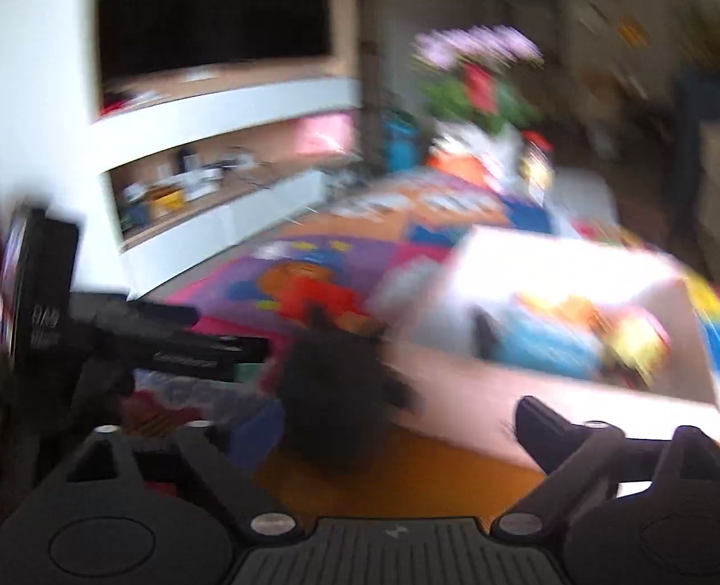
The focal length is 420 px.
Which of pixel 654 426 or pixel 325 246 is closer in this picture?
pixel 654 426

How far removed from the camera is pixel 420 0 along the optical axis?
3.12 m

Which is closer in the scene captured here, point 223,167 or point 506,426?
point 506,426

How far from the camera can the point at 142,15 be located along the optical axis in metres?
1.31

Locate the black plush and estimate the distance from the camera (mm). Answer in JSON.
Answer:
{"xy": [344, 400], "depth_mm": 212}

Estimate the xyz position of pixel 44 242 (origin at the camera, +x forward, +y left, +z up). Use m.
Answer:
(0.168, 0.162, 0.026)

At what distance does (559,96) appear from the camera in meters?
3.90

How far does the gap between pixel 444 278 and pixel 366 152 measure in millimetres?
2688

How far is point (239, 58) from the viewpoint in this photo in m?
1.81

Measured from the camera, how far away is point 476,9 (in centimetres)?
400.6

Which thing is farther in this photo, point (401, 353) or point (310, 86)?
point (310, 86)

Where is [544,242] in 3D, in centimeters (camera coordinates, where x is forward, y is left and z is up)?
(34.5, -16.3, 4.5)

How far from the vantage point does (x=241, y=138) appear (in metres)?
2.19

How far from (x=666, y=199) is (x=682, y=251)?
1.151 feet

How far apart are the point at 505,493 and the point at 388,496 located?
67 mm

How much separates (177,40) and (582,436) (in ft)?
6.68

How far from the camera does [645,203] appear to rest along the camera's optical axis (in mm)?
1598

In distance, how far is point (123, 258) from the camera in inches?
58.85

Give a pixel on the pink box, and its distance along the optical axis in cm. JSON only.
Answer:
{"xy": [566, 388], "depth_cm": 18.5}
